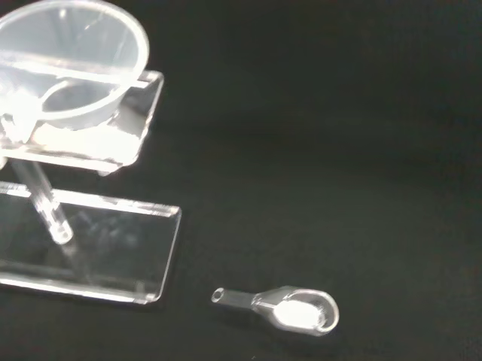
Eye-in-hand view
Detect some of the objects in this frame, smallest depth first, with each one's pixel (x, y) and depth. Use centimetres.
- clear plastic funnel: [70, 64]; 29.3 cm
- clear plastic funnel: [312, 312]; 39.6 cm
- clear acrylic stand: [56, 241]; 42.1 cm

